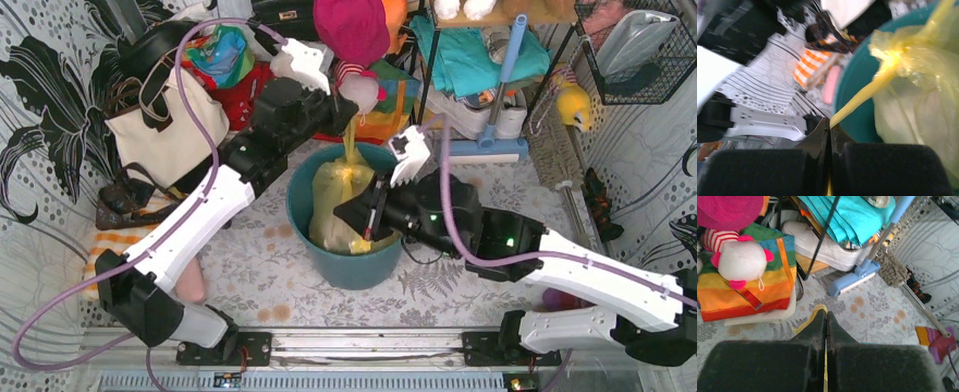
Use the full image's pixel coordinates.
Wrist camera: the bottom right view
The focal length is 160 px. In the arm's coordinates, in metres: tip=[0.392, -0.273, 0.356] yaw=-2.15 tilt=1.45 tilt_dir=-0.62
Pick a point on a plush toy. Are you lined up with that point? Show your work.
Plush toy: pixel (740, 263)
Going straight down, the gripper lands at: (785, 362)
Error right in the picture ≈ -0.153 m
Error up in the picture ≈ 0.201 m
Picture right, in the arm's axes = (cos(yaw), sin(yaw)) = (cos(-2.15), sin(-2.15)) = (-0.547, -0.837)
Picture up, in the arm's axes = (-sin(yaw), cos(yaw)) = (0.837, -0.547)
Move = error right · picture right + error up · picture up = -0.153 · (-0.547, -0.837) + 0.201 · (0.837, -0.547) = (0.252, 0.018) m
Target = tip + move = (0.392, -0.273) + (0.252, 0.018) = (0.644, -0.255) m
Distance to move = √(0.252² + 0.018²) = 0.253 m
Lined up (within 0.02 m)? 0.253 ≥ 0.02, so no
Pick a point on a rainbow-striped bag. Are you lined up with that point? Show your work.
Rainbow-striped bag: pixel (742, 292)
Going straight down, the gripper lands at: (785, 362)
Error right in the picture ≈ -0.141 m
Error up in the picture ≈ 0.156 m
Picture right, in the arm's axes = (cos(yaw), sin(yaw)) = (cos(-2.15), sin(-2.15)) = (-0.547, -0.837)
Picture up, in the arm's axes = (-sin(yaw), cos(yaw)) = (0.837, -0.547)
Move = error right · picture right + error up · picture up = -0.141 · (-0.547, -0.837) + 0.156 · (0.837, -0.547) = (0.208, 0.033) m
Target = tip + move = (0.392, -0.273) + (0.208, 0.033) = (0.600, -0.240) m
Distance to move = √(0.208² + 0.033²) = 0.211 m
Lined up (within 0.02 m)? 0.211 ≥ 0.02, so no
